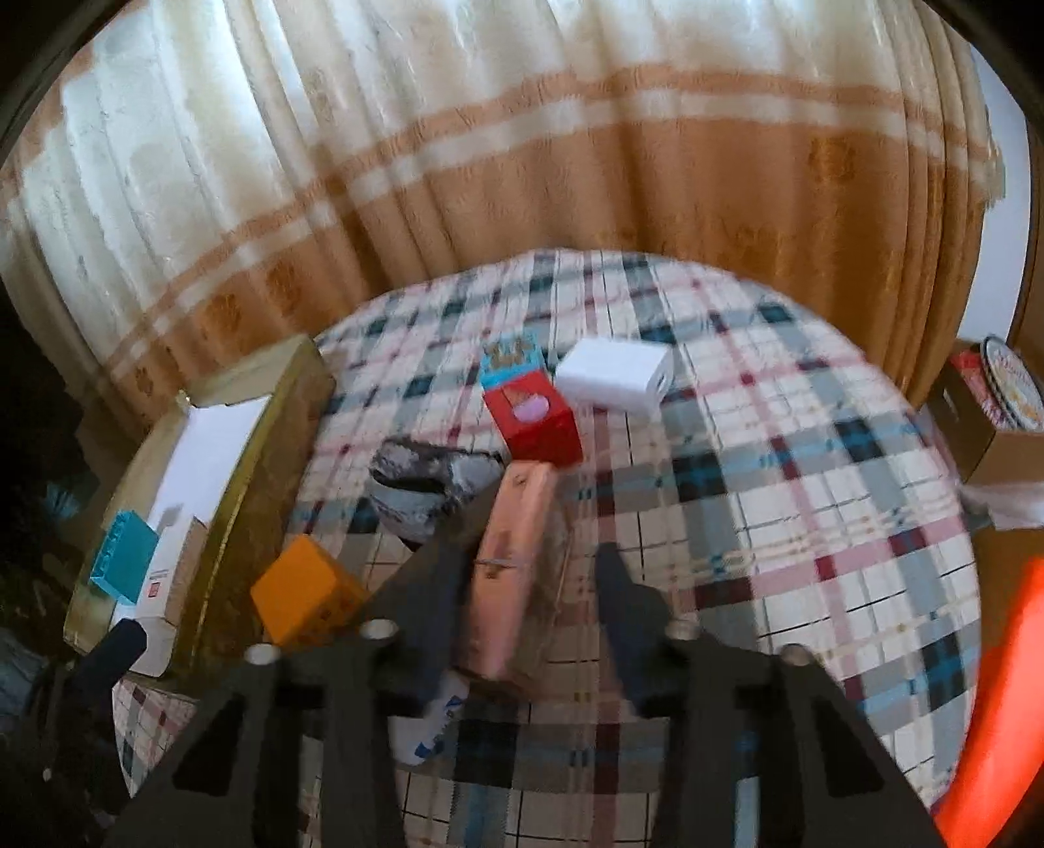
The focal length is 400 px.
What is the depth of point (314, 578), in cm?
13.1
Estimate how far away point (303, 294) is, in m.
0.49
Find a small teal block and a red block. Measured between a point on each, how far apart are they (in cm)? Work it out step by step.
Small teal block: pixel (509, 357), depth ≈ 20.8 cm
Red block: pixel (534, 419), depth ≈ 17.0 cm
Difference in the image plane ≈ 3.8 cm
Depth difference = 20.8 - 17.0 = 3.8 cm
Total distance = √(difference in the image plane² + depth difference²) = √(3.8² + 3.8²) = 5.4 cm
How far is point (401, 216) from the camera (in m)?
0.40
